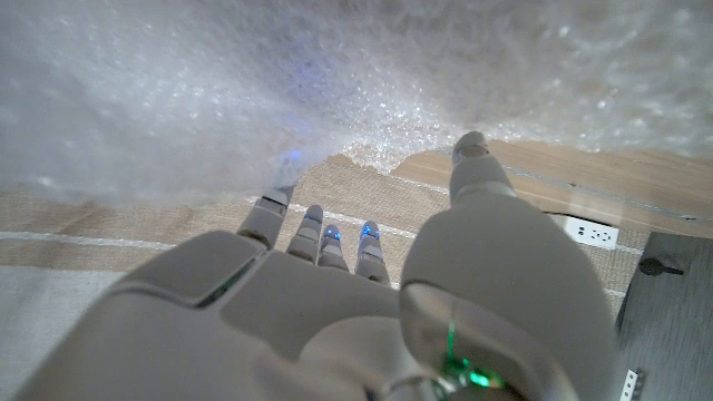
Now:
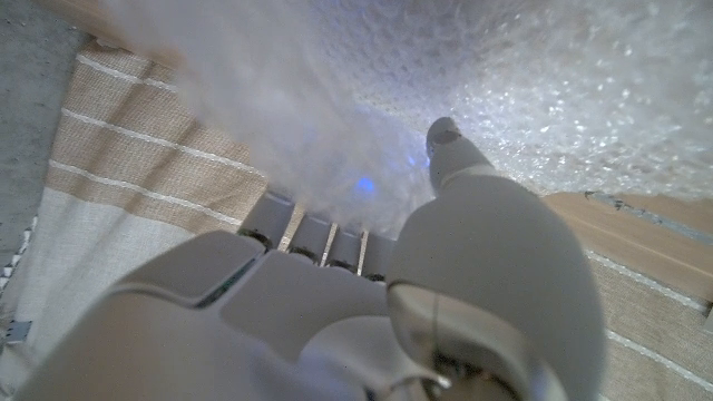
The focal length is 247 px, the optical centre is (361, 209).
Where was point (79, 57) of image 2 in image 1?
out of view
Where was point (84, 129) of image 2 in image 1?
out of view
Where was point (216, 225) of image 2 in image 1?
[79, 252]
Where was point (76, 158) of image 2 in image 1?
out of view
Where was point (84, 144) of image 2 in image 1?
out of view
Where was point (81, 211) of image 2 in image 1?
out of view
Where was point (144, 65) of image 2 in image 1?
out of view
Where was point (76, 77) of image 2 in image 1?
out of view
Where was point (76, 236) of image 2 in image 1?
out of view
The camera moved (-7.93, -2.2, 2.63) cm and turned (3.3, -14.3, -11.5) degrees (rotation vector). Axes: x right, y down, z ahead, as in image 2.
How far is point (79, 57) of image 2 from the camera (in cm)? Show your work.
Match in image 1: out of view, so can't triangulate
Estimated depth ~ 53.0 cm
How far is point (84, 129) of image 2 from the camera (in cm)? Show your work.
Match in image 1: out of view, so can't triangulate
Estimated depth ~ 53.9 cm
